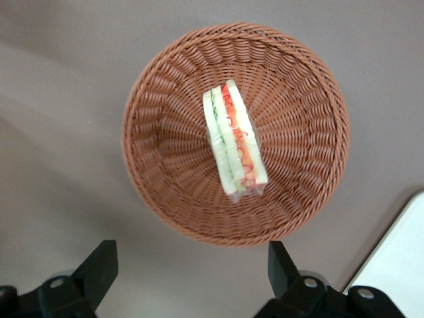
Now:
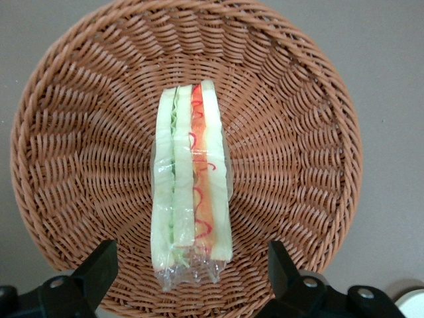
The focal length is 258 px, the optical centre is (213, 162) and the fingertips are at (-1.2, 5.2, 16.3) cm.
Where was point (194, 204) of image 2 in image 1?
[240, 157]
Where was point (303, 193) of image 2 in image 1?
[314, 138]
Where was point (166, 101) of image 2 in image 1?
[207, 100]
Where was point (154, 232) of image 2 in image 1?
[221, 175]
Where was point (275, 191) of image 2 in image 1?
[293, 142]
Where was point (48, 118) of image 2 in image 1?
[138, 130]
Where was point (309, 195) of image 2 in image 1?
[318, 140]
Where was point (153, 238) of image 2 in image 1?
[222, 180]
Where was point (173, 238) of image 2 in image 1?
[233, 176]
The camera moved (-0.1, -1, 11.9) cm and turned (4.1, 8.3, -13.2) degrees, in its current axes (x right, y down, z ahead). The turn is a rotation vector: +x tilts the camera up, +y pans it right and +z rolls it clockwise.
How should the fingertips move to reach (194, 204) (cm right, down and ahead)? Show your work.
Match in image 1: (240, 157)
Lens distortion: small
With the camera's turn undone = (240, 157) rotated by (-4.1, -8.3, 13.2) degrees = (201, 177)
Shift in y = 177 - 204 = -27 px
Pixels from centre = 177 - 162 = 15 px
Depth = (focal length × move down - pixels from centre × move ahead) / shift = (258 × (-1) - 15 × 11.9) / (-27) = (-258 - 178.5) / (-27) = -436.5 / (-27) = 16.2 cm
Right of the camera = (x - centre x) × depth / focal length = (194 - 213) × 16.2 / 258 = -1.2 cm
Down from the camera = (y - centre y) × depth / focal length = (204 - 162) × 16.2 / 258 = 2.6 cm
Offset = (right, down, depth) - fingertips = (-1.2, 2.6, 16.2) - (-1.2, 5.2, 16.3) = (0.0, -2.6, -0.1) cm
If I closed now, would that point be between the fingertips? no
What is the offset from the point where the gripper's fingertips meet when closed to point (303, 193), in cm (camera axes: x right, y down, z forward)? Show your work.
Match in image 1: (314, 138)
Lens distortion: small
With the camera's turn undone = (314, 138) rotated by (-4.1, -8.3, 13.2) degrees = (274, 175)
Shift in x = 274 - 303 = -29 px
Pixels from centre = 274 - 213 = 61 px
Depth = (focal length × move right - pixels from centre × move ahead) / shift = (258 × (-0.1) - 61 × 11.9) / (-29) = (-25.8 - 725.9) / (-29) = -751.7 / (-29) = 25.9 cm
Right of the camera = (x - centre x) × depth / focal length = (303 - 213) × 25.9 / 258 = 9.0 cm
Down from the camera = (y - centre y) × depth / focal length = (193 - 162) × 25.9 / 258 = 3.1 cm
Offset = (right, down, depth) - fingertips = (9.0, 3.1, 25.9) - (-1.2, 5.2, 16.3) = (10.2, -2.1, 9.6) cm
If I closed now, would that point be between the fingertips? no
